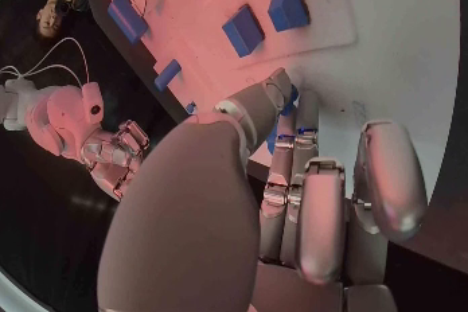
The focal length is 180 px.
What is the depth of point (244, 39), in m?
0.108
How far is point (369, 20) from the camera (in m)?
0.068
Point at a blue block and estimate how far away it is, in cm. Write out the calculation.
Location: (242, 28)
Edge pixels: (234, 14), (254, 48)
Size in the image = sqrt((254 - 234)^2 + (48 - 14)^2) = 39 px
True size: about 2.2 cm
Depth = focal length * true size / size in the image = 180 * 2.2 / 39 = 10.2 cm
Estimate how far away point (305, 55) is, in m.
0.111
